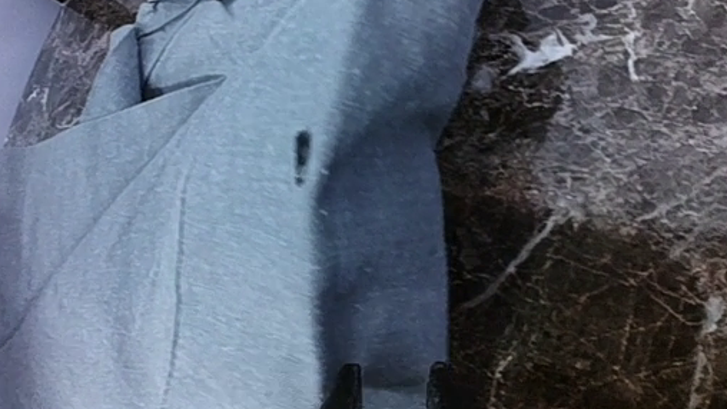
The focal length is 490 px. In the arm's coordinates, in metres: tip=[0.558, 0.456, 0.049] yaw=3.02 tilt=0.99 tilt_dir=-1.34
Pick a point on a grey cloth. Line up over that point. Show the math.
Grey cloth: pixel (108, 229)
Spot straight below the gripper: (393, 382)
Offset right in the picture ≈ -0.124 m
Offset up in the picture ≈ 0.045 m
Picture right, in the arm's axes = (cos(yaw), sin(yaw)) = (cos(3.02), sin(3.02)) = (-0.993, 0.121)
Picture up, in the arm's axes = (-sin(yaw), cos(yaw)) = (-0.121, -0.993)
Move = offset right * picture right + offset up * picture up = -0.124 * (-0.993, 0.121) + 0.045 * (-0.121, -0.993) = (0.118, -0.060) m
New position = tip + move = (0.558, 0.456) + (0.118, -0.060) = (0.676, 0.396) m
Distance to move = sqrt(0.118^2 + (-0.060)^2) = 0.132 m
Already lined up (within 0.02 m)? 0.132 >= 0.02, so no
